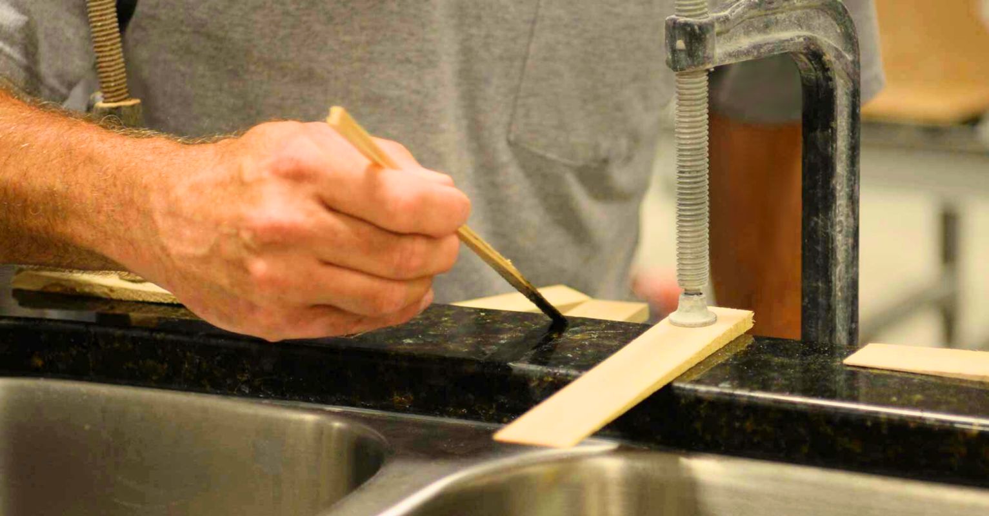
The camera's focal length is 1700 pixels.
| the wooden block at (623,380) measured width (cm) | 3.7 |
